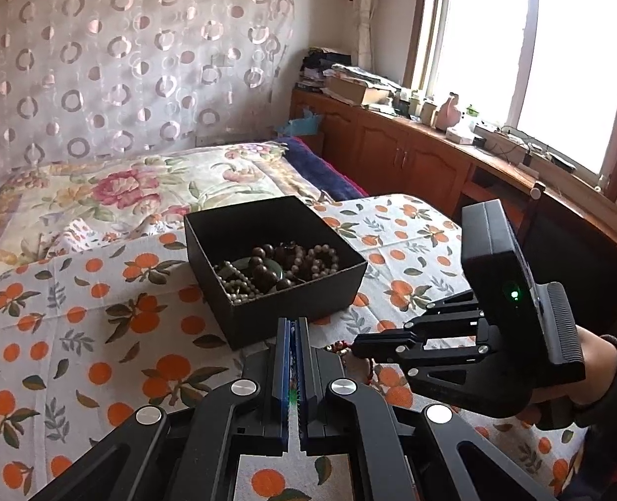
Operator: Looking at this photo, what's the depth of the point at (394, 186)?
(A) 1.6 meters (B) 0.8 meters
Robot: A
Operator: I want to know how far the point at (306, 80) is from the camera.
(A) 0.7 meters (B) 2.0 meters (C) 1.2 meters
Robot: B
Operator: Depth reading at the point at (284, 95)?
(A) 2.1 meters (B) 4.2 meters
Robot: A
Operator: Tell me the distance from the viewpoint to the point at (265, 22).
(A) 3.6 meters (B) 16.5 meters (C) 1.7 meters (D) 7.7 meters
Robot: C
